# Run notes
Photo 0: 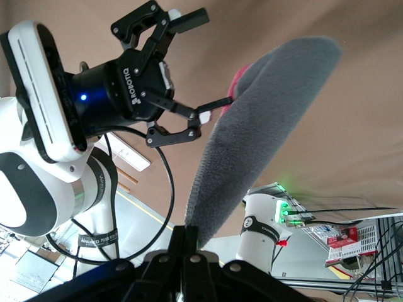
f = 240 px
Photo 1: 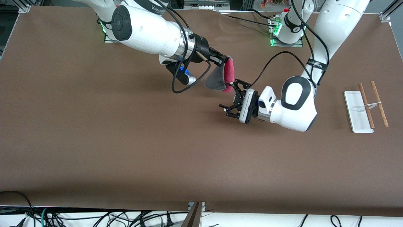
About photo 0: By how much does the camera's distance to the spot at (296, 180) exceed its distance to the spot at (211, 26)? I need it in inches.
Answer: approximately 10.4 inches
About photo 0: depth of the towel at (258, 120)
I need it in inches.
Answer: approximately 7.4 inches
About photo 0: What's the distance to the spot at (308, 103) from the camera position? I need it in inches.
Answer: approximately 8.0 inches
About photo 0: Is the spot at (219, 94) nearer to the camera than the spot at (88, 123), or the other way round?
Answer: the spot at (88, 123)
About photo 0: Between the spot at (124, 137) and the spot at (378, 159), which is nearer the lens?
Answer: the spot at (378, 159)
